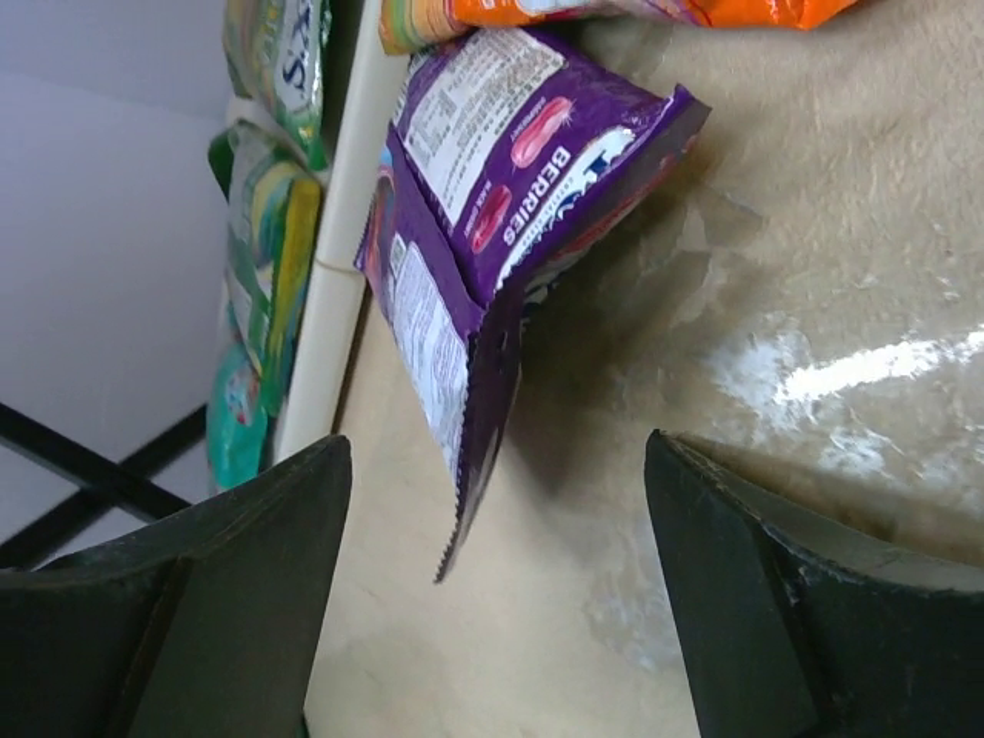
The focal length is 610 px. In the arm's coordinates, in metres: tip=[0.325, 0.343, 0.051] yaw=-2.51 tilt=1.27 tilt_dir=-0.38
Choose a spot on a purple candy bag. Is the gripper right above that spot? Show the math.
Purple candy bag: at (508, 185)
Spot straight below the gripper: (498, 451)
Gap right in the image ≈ 0.016 m
Gap up in the image ≈ 0.060 m
Image right, in the arm's axes = (cos(yaw), sin(yaw)) = (cos(-2.51), sin(-2.51)) = (-0.807, -0.590)
Image up, in the arm's axes = (-sin(yaw), cos(yaw)) = (0.590, -0.807)
Move = gap right · image right + gap up · image up = 0.016 · (-0.807, -0.590) + 0.060 · (0.590, -0.807) = (0.022, -0.058) m
Goal = tip + move = (0.325, 0.343) + (0.022, -0.058) = (0.347, 0.285) m
Distance to move = √(0.022² + (-0.058)²) = 0.062 m
Lined up (within 0.02 m)? 0.062 ≥ 0.02, so no
